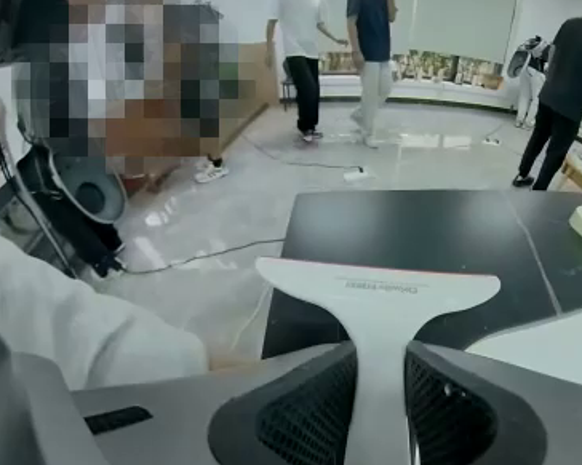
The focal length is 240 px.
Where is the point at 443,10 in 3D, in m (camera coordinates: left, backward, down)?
(-1.903, -2.265, -3.346)

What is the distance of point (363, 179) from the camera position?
66.20 inches

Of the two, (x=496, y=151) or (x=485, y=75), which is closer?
(x=496, y=151)

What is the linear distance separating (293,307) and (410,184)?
1652 millimetres

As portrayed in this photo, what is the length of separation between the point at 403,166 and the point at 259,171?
3.841ft

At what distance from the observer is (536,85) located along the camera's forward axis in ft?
5.860

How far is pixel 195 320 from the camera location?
1101 mm

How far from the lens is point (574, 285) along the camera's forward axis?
10.8 centimetres

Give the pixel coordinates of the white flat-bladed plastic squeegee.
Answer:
(378, 290)

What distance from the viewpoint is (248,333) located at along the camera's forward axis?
3.278 feet

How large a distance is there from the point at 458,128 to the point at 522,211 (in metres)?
2.972

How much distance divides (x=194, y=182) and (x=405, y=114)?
266.9 centimetres

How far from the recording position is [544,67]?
5.176 ft

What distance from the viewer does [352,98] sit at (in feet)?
11.123

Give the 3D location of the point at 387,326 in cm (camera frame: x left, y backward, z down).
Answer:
(-4.4, -10.5, 4.6)

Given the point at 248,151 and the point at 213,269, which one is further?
the point at 248,151

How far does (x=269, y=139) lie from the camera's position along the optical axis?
252.3 centimetres

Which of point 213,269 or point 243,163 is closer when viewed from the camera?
point 213,269
